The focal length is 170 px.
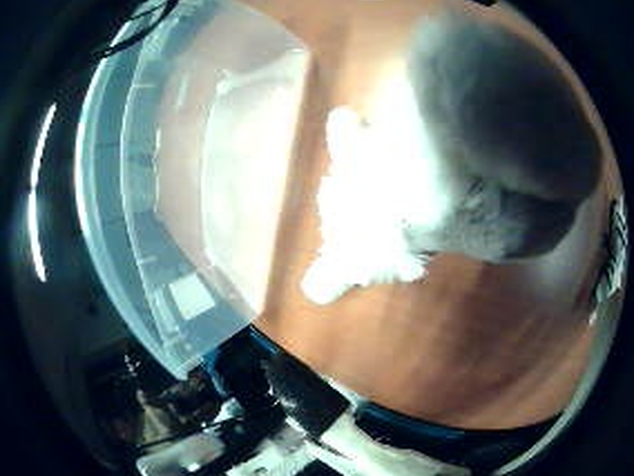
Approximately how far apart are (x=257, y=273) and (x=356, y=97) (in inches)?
10.16

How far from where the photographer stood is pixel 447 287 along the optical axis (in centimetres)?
11.1

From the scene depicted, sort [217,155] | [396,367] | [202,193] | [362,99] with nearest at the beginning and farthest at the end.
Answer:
[362,99]
[396,367]
[217,155]
[202,193]

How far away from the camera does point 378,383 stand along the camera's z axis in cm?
17.0

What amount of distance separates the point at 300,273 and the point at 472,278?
17.7 centimetres

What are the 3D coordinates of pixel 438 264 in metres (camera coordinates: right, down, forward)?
(0.095, 0.020, 0.113)

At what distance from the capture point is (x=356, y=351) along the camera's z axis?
0.18m

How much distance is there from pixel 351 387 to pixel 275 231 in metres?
0.26

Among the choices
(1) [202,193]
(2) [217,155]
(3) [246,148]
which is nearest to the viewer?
(3) [246,148]

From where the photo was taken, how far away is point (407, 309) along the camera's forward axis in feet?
0.44

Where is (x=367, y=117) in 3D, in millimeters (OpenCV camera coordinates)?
(41, -100, 119)

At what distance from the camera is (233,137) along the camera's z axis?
0.735 ft

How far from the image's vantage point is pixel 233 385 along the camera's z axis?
0.41m

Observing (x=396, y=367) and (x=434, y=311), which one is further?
(x=396, y=367)

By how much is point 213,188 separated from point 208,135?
114mm

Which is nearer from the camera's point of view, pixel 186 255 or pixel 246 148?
pixel 246 148

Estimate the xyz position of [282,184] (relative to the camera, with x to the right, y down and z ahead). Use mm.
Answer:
(-39, -61, 184)

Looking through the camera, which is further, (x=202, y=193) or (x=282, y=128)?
(x=202, y=193)

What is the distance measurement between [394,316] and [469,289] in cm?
7.3

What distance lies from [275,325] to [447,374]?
267 mm

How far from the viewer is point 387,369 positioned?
159mm

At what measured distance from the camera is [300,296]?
0.21 metres

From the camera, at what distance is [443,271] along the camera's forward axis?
0.11m
